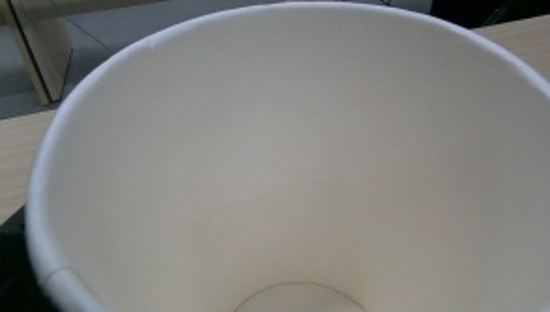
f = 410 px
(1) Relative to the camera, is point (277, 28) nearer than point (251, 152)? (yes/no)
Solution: Yes.
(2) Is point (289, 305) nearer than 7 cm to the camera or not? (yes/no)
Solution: No.
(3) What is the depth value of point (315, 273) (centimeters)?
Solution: Somewhere near 17.4 cm.
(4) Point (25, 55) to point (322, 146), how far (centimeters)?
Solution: About 162.4 cm.
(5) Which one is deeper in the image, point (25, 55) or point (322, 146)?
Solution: Farther: point (25, 55)
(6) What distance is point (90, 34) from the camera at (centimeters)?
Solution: 195.5 cm or so.
